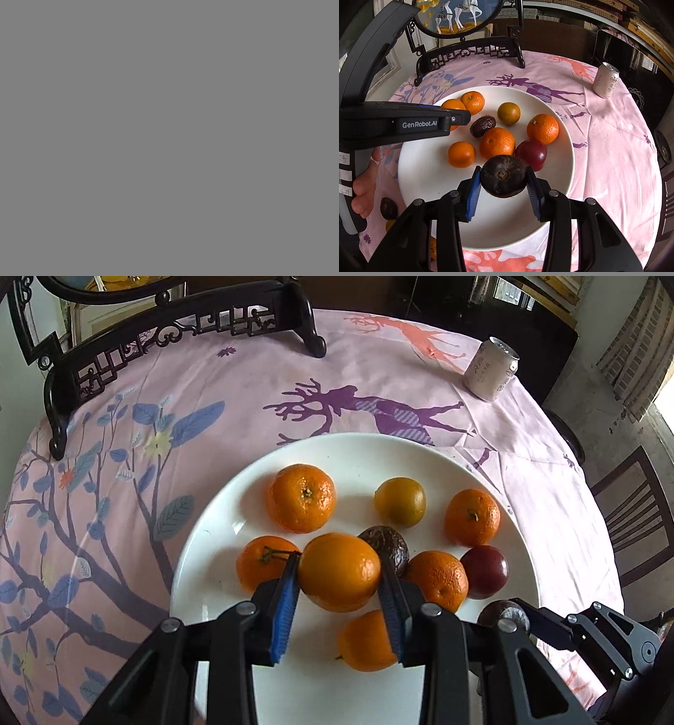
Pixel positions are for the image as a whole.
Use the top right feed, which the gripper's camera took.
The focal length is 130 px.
Query: I'd like to know how much farther the spot at (430, 163) is than the dark purple fruit at (503, 177) from where the camera is. Roughly is fine. Say it as you would aloud.
Result: Seven centimetres
Query: Camera distance of the spot at (457, 46)? Roughly is fine. Say it as you would aloud.
Result: Thirty-four centimetres
Query: Q: distance between the dark purple fruit at (503, 177) and the spot at (502, 216)? Roughly is fine. Say it as you would aloud.
Result: Seven centimetres
Query: Can you tell how far the spot at (598, 171) is from the camera? Roughly is fine. Say it as you would aloud.
Result: Fifteen centimetres
